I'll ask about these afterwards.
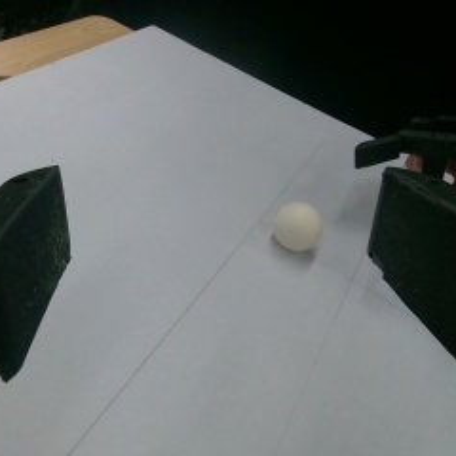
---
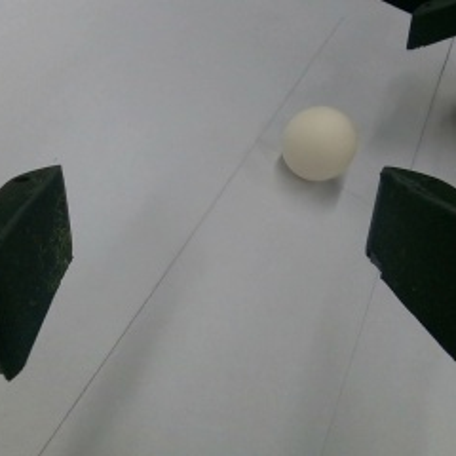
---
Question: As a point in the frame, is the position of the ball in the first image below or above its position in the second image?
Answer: Below

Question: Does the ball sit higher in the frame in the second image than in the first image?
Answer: Yes

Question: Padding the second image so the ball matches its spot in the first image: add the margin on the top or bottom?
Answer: Top

